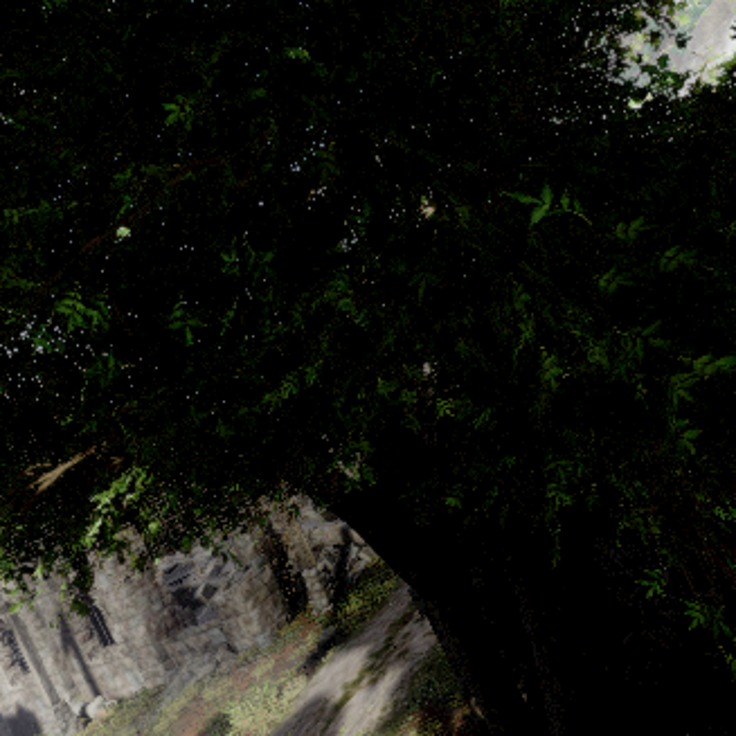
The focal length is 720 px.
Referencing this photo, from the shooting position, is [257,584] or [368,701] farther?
[257,584]

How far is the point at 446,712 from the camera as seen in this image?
12945mm

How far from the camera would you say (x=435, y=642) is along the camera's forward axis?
50.8 feet

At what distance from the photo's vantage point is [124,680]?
86.2ft

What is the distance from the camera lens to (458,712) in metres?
12.7

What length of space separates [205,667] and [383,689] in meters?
9.09

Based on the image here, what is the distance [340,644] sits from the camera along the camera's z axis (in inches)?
731

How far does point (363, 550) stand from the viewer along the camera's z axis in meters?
25.2

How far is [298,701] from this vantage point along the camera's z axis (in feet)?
54.6

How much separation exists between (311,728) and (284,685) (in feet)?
11.1

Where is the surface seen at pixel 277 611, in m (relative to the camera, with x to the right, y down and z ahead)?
(-2.43, 6.95, 22.34)

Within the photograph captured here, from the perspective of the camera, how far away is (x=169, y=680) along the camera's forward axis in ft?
76.0

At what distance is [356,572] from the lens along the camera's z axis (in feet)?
76.9

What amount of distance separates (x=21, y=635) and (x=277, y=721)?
1288cm

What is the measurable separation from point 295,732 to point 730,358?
15.5 m

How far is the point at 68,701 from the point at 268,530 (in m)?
8.48

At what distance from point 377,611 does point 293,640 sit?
10.5 feet

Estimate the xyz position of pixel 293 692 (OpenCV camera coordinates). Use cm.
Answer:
(-149, 709, 1717)

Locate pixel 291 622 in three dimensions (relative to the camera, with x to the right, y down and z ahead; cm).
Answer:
(-205, 735, 2253)
